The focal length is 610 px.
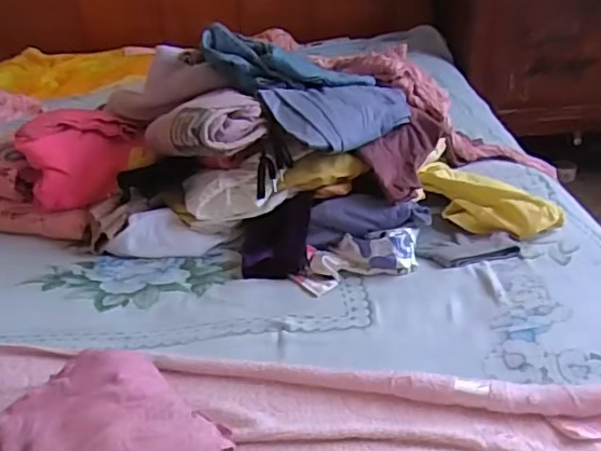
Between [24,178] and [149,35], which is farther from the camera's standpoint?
[149,35]

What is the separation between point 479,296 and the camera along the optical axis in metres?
0.848

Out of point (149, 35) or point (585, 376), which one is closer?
point (585, 376)

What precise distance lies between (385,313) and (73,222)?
0.579 metres

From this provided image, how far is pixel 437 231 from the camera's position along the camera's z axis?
1.017 metres

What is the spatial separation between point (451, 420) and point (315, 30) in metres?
2.316

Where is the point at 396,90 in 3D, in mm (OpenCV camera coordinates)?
(181, -256, 1145)

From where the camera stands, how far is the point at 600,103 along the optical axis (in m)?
2.204

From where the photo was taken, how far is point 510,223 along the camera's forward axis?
3.223ft

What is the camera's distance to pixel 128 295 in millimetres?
920

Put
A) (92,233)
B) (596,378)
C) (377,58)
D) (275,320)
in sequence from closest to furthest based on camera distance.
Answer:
(596,378) < (275,320) < (92,233) < (377,58)

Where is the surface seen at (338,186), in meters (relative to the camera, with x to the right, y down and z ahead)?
(0.064, -0.066, 1.022)

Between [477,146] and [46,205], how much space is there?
0.852 metres

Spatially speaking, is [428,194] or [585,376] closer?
[585,376]

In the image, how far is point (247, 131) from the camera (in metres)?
0.995

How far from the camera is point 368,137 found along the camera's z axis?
103.9 centimetres

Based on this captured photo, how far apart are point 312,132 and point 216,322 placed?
1.150 ft

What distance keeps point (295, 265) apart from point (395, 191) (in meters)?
0.199

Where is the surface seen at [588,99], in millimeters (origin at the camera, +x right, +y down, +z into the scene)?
(1043, -455, 2196)

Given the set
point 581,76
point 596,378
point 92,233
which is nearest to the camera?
point 596,378

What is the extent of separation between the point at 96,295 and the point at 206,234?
0.695ft

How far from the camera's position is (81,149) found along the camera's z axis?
1.064 meters

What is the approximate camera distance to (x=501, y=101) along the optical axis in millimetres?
2186
